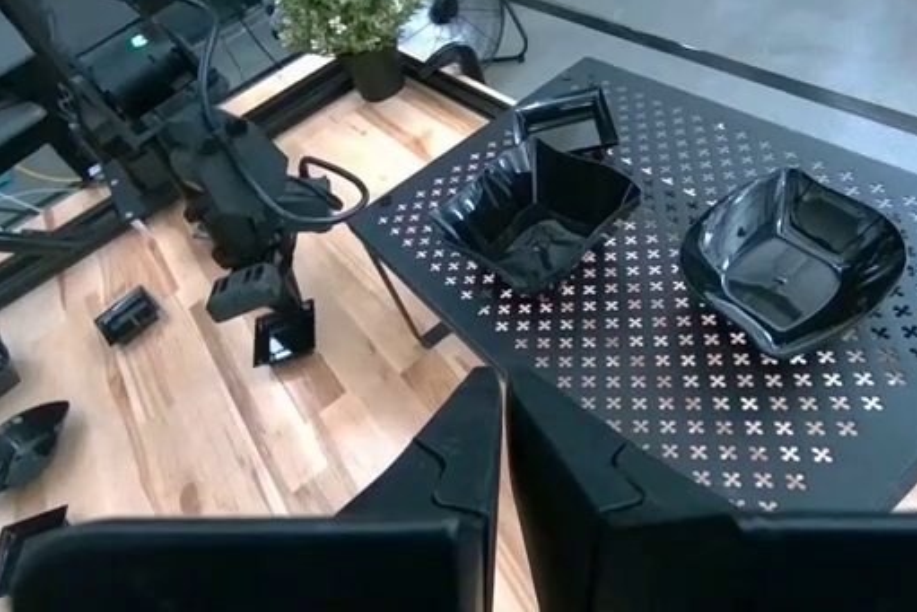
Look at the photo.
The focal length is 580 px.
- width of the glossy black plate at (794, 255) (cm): 8.0
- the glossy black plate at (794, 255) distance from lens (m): 0.271
